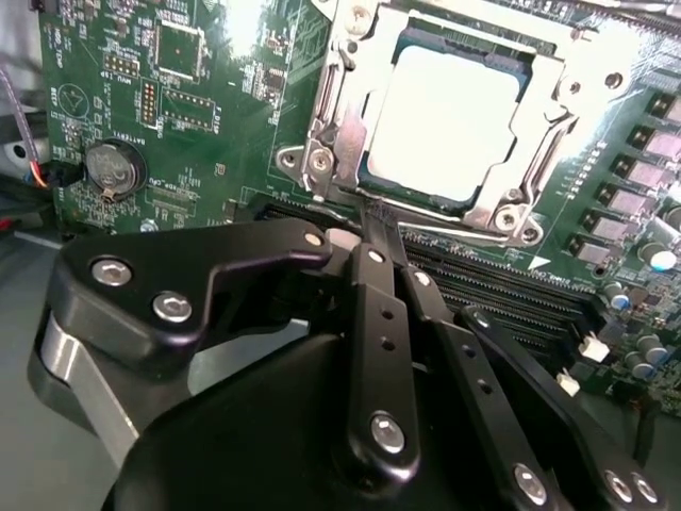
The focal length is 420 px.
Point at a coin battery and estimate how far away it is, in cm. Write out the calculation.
Location: (112, 169)
Endpoints: (102, 141), (129, 195)
Apparent size = sqrt((129 - 102)^2 + (195 - 141)^2) = 60 px
Real size: about 2.2 cm
Distance = focal length * real size / apparent size = 420 * 2.2 / 60 = 15.4 cm
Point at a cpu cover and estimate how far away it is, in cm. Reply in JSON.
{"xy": [537, 160], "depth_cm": 14.0}
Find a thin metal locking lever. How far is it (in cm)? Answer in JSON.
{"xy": [321, 101], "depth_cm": 14.0}
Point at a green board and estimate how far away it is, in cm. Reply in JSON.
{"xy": [214, 160], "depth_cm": 16.1}
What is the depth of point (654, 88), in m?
0.13
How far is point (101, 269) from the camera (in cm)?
7.4
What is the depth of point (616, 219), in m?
0.14
